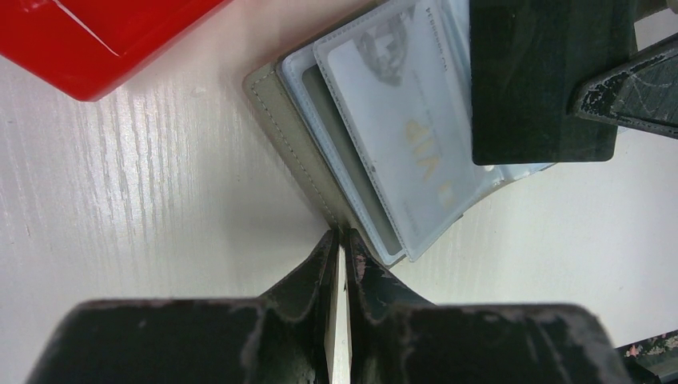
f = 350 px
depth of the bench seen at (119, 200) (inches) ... 4.6
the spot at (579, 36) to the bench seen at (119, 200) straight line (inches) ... 6.8
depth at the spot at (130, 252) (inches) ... 4.8
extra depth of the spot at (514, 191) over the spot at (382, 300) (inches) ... 3.7
